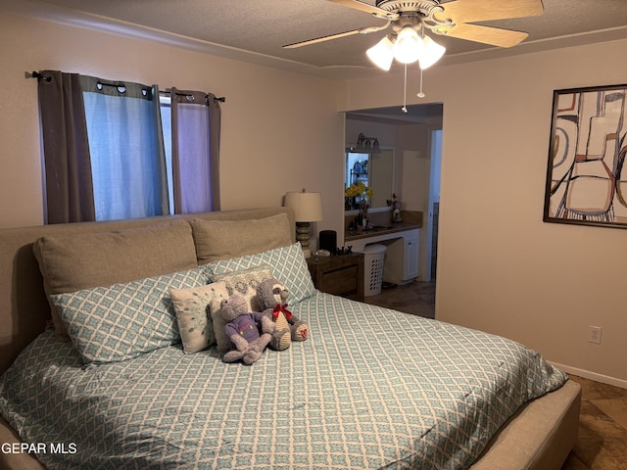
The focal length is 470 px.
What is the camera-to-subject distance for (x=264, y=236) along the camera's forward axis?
10.4ft

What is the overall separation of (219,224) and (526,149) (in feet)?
7.53

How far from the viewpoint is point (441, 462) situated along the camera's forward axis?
1.63m

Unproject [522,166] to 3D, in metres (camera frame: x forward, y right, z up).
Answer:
(3.50, 1.56, 0.51)

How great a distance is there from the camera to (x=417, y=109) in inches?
209

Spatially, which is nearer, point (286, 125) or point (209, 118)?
point (209, 118)

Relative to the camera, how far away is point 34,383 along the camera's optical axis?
81.6 inches

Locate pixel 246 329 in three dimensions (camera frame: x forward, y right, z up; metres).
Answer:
(2.22, -0.32, -0.45)

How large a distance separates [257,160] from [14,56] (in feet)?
5.87

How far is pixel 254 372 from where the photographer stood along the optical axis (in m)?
2.01

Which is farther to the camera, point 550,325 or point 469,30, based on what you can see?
point 550,325

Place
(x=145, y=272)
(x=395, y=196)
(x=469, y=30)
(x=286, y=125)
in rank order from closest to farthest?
(x=469, y=30), (x=145, y=272), (x=286, y=125), (x=395, y=196)

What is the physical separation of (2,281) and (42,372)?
57 cm

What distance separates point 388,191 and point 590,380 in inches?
136

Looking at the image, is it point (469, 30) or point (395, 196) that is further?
point (395, 196)

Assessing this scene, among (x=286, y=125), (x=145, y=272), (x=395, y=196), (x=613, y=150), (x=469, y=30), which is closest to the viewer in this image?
(x=469, y=30)

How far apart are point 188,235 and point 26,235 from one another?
0.82m

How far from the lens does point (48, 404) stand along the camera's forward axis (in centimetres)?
196

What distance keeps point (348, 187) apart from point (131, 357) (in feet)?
12.3

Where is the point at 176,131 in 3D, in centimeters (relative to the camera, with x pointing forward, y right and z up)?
(320, -93, 70)

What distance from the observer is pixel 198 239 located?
2.88 m

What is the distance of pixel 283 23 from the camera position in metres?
2.67

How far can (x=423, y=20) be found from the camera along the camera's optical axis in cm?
178
